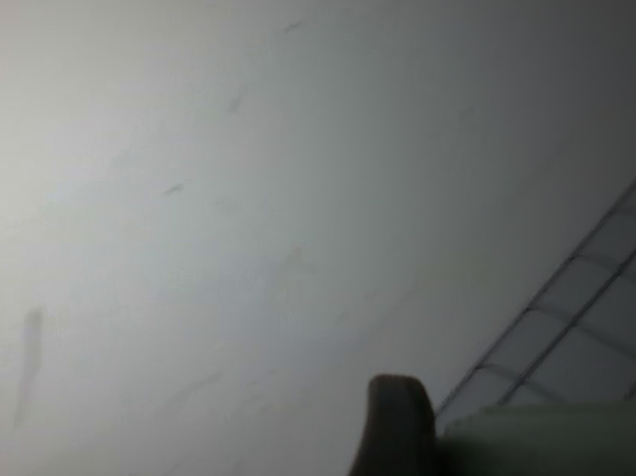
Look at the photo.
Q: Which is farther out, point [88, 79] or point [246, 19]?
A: Point [246, 19].
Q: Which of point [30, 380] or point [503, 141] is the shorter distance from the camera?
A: Point [30, 380] is in front.
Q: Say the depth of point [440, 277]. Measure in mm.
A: I'd estimate 367 mm.
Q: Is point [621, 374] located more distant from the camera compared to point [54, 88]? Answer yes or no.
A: yes
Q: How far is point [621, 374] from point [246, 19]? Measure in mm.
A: It comes to 307 mm.
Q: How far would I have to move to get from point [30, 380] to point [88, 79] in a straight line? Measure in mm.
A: approx 68 mm
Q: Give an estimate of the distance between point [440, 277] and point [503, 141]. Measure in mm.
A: Estimated: 58 mm.
